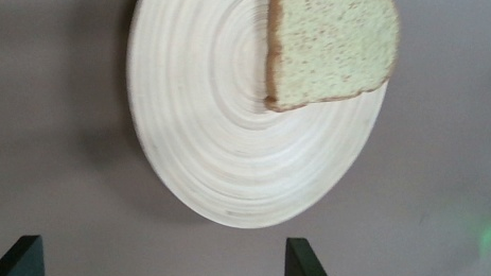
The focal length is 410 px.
Query: Lining up with the bread near <331, 35> — what's the left/right and up/down move for the gripper?
Result: right by 14.5 cm and up by 10.9 cm
Query: How far laterally do the gripper fingers have to travel to be aligned with the plate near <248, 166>?
Result: right by 6.6 cm
Query: What's the camera depth reading for the plate?
Result: roughly 39.0 cm
Query: Suppose you drive the end effector forward by 10 cm. Would you still come up short of the bread near <331, 35>?
Result: yes
